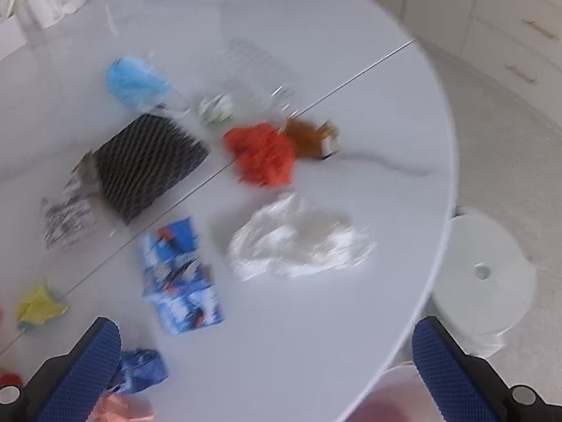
**Question:** Tap the red crumpled wad seen at x=261, y=154 on its right side, camera view. Does the red crumpled wad seen at x=261, y=154 end up closer or farther, relative to the blue face mask seen at x=135, y=83?
**Answer:** Closer

**Question:** If the photo were mistakenly rotated 180 degrees and then flipped top-to-bottom, which side of centre would the pink wad seen at x=121, y=414 be on, left or right?
**Answer:** Right

**Question:** After turning the image 90 degrees counterclockwise, is the pink wad seen at x=121, y=414 below or above the brown wrapper seen at x=312, y=137?
**Answer:** Below

**Question:** Does the blue printed carton seen at x=181, y=283 lie within pixel columns 0 to width / 2?
**Answer:** Yes

**Question:** If the image were spun a whole turn in its own plane, would the red crumpled wad seen at x=261, y=154 lie to the right or left of the blue face mask seen at x=135, y=83?
**Answer:** Right

**Question:** If you cropped rows off the bottom of the photo one at a time, which of the brown wrapper seen at x=312, y=137 or the pink wad seen at x=121, y=414 would disappear first?
**Answer:** The pink wad

